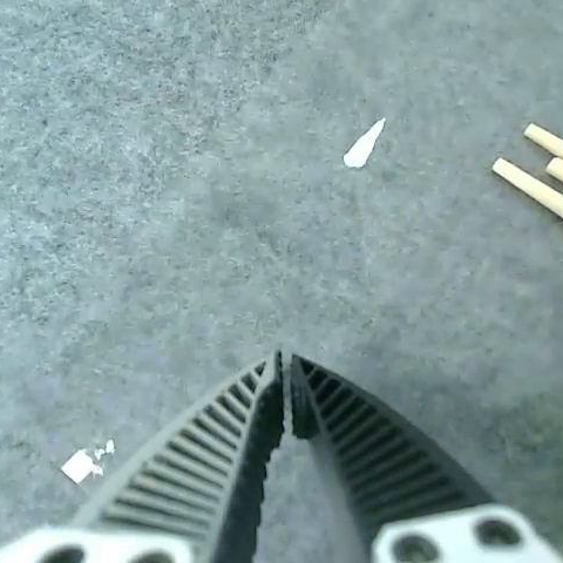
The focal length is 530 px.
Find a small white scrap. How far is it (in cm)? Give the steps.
Location: (363, 144)
Edges: (347, 167), (384, 124)
Size in the image = sqrt((384 - 347)^2 + (167 - 124)^2) = 57 px
Physical size ≈ 2.0 cm
Distance = focal length * physical size / size in the image = 530 * 2.0 / 57 = 18.6 cm
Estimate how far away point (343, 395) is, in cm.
11.3
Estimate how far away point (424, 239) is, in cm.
17.1
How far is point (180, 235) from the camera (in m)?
0.177
